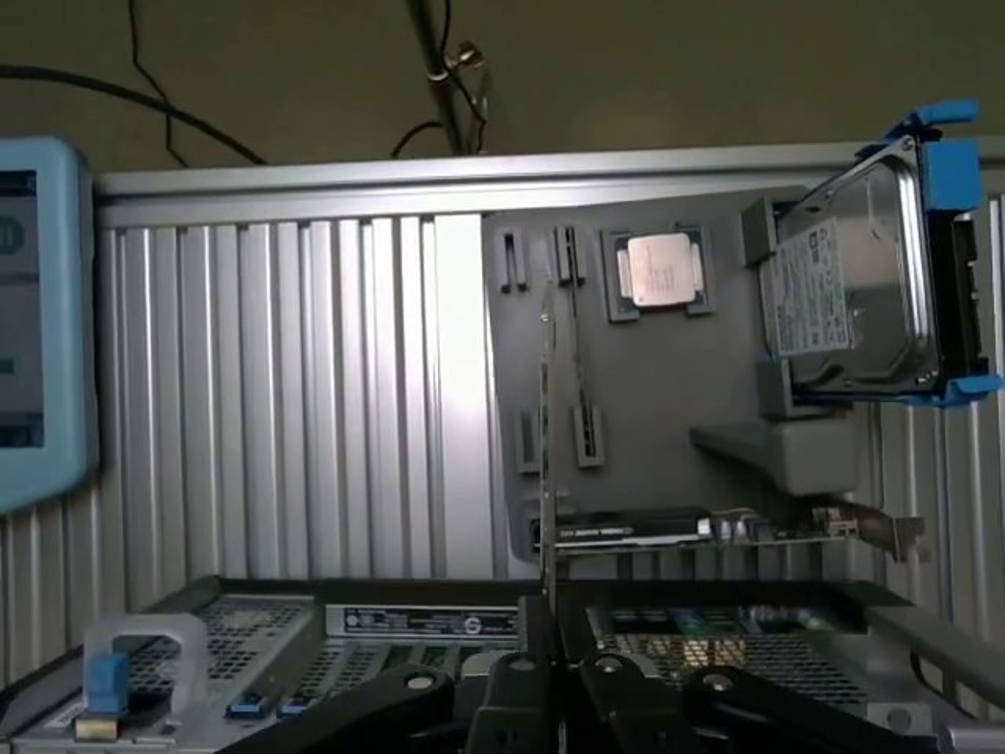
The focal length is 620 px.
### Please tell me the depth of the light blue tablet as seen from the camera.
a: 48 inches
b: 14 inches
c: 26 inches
b: 14 inches

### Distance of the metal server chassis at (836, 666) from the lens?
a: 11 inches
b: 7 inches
a: 11 inches

